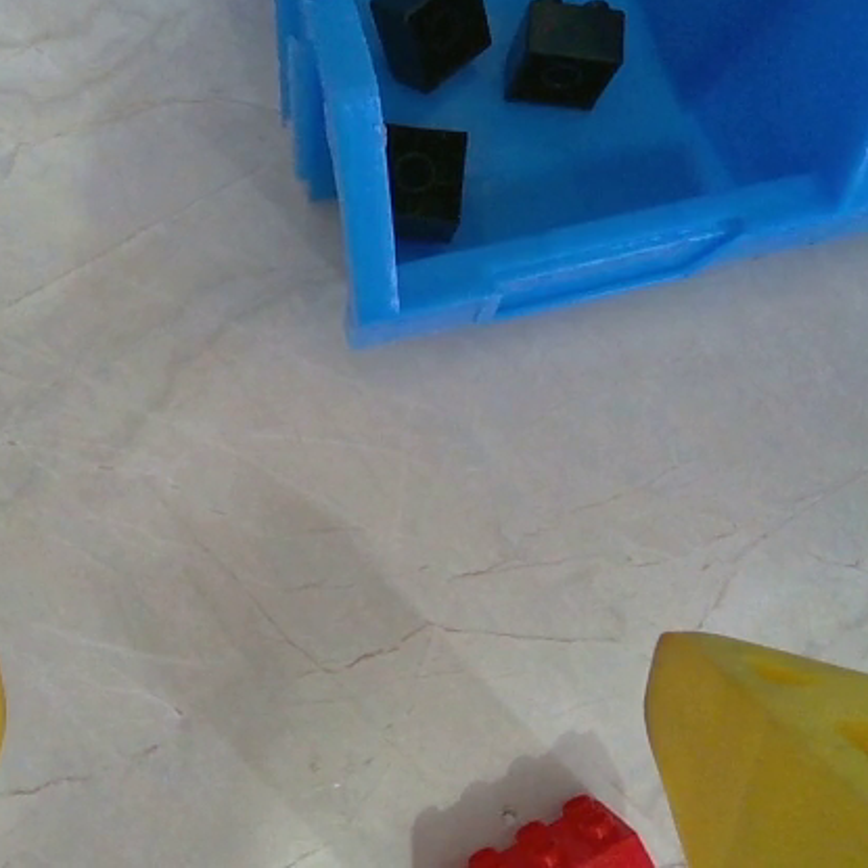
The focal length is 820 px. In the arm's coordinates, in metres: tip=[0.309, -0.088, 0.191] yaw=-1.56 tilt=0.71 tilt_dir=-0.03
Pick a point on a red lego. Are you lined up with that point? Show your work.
Red lego: at (559, 837)
Going straight down, the gripper lands at: (303, 618)
Offset right in the image ≈ 0.073 m
Offset up in the image ≈ -0.061 m
Image right, in the arm's axes = (cos(yaw), sin(yaw)) = (cos(-1.56), sin(-1.56)) = (0.011, -1.000)
Image up, in the arm's axes = (-sin(yaw), cos(yaw)) = (1.000, 0.011)
Move = offset right · image right + offset up · image up = 0.073 · (0.011, -1.000) + (-0.061) · (1.000, 0.011) = (-0.060, -0.074) m
Target = tip + move = (0.309, -0.088) + (-0.060, -0.074) = (0.249, -0.162) m
Distance to move = √((-0.060)² + (-0.074)²) = 0.095 m
Lined up (within 0.02 m)? 0.095 ≥ 0.02, so no
